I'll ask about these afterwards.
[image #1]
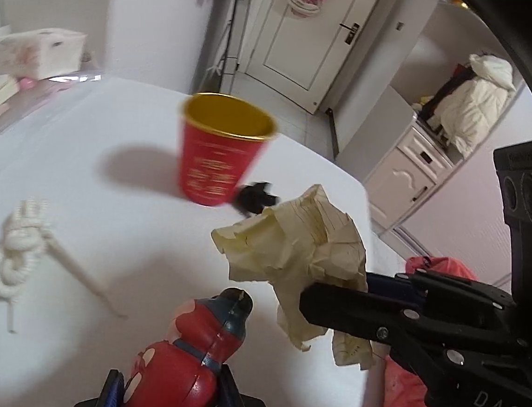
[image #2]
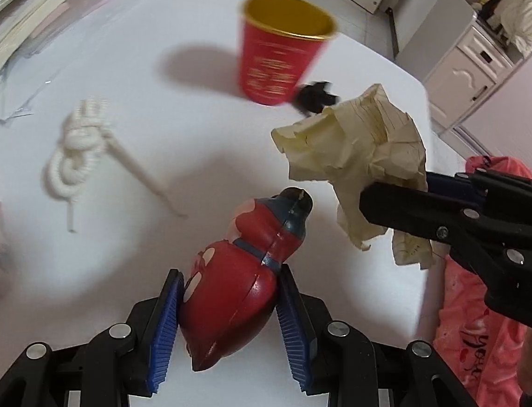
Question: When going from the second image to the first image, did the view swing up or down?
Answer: up

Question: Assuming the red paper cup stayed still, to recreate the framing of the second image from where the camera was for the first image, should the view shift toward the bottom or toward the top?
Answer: toward the bottom

